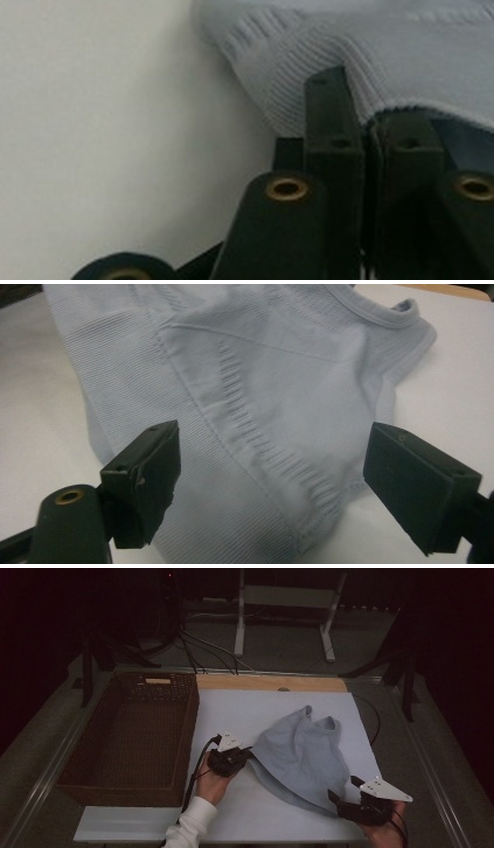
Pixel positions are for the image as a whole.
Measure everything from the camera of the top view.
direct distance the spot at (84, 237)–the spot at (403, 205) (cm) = 12.6
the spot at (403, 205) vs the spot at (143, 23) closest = spot at (403, 205)
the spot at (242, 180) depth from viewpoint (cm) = 19.2
